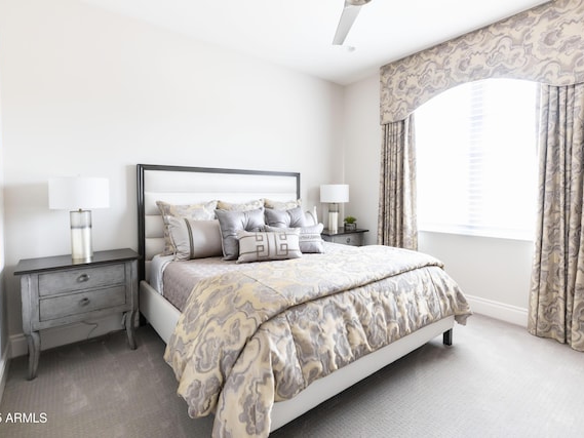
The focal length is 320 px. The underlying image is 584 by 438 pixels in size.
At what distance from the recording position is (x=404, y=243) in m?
3.72

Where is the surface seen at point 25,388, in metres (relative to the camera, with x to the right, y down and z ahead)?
(-1.69, 1.07, 2.07)

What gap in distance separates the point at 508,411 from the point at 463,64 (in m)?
3.05

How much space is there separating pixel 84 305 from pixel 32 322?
0.97 feet

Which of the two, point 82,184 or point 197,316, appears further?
point 82,184

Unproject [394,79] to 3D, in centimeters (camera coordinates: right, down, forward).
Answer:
(124, -169, 380)

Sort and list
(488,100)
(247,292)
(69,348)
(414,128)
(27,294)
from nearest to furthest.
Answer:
1. (247,292)
2. (27,294)
3. (69,348)
4. (488,100)
5. (414,128)

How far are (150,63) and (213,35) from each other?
2.25ft

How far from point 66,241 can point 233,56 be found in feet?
8.12

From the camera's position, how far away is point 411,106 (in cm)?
365

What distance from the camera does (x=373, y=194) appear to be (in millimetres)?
4268

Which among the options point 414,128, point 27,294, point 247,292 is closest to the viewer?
point 247,292

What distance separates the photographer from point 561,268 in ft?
8.43

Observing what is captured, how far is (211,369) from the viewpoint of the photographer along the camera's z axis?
1428 mm

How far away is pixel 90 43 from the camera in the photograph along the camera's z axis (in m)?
2.72

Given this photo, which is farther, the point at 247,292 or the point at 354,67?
the point at 354,67

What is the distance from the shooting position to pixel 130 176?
2938 millimetres

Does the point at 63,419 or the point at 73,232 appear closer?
the point at 63,419

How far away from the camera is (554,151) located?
8.57 feet

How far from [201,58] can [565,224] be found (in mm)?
3696

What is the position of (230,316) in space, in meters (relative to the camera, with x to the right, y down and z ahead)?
(-0.29, 0.46, 1.52)

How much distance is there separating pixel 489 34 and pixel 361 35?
119 centimetres

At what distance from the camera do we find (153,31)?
3019 millimetres
